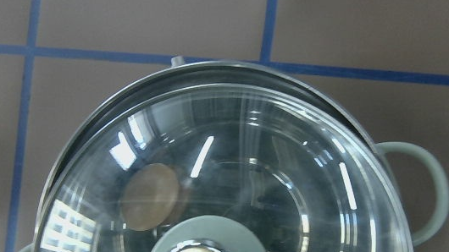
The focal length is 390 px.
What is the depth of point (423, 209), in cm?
37.1
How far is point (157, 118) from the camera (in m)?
0.261
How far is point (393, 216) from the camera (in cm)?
24.3
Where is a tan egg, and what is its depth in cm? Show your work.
Position in the image: (156, 182)
Edge pixels: (133, 229), (165, 165)
Apparent size = √((165 − 133)² + (229 − 165)²) = 72 px
Actual size ≈ 5.3 cm
Depth = focal length × actual size / apparent size = 390 × 5.3 / 72 = 28.7 cm
